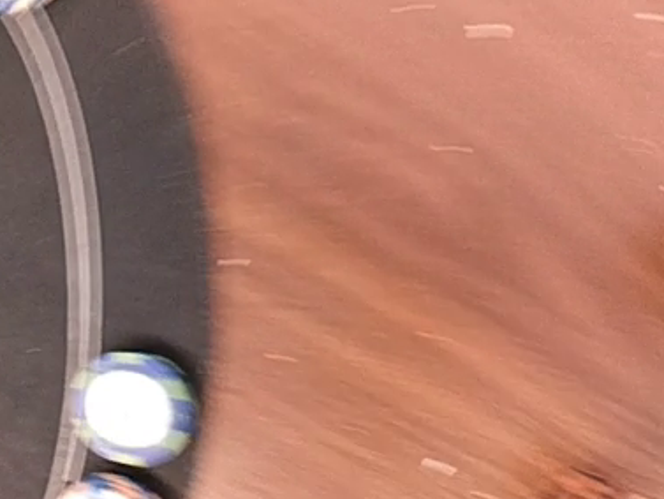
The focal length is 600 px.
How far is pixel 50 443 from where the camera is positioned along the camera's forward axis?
0.665ft

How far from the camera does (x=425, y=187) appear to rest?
0.220m

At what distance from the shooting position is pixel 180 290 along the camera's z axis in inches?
8.31

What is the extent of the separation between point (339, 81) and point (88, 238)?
111 mm

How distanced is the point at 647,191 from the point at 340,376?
0.147 m

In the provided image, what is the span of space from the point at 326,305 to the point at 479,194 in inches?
2.80

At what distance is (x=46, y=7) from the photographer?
21.7 cm

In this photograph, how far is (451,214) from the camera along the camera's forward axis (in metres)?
0.220

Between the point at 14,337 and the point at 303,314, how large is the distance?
0.369ft

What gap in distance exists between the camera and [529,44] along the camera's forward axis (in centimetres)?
22.7

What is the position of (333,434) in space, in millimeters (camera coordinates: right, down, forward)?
(0, 67, 211)

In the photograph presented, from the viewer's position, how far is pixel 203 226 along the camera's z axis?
214 millimetres

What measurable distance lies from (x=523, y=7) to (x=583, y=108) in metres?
0.050

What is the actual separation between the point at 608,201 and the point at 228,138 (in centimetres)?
15.2

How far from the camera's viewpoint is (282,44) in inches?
8.76

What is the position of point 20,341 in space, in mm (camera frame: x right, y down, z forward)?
(-119, 34, 206)

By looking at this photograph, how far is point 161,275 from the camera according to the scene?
21.1 cm

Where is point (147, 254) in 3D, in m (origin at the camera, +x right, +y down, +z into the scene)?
(-0.067, 0.002, 0.211)
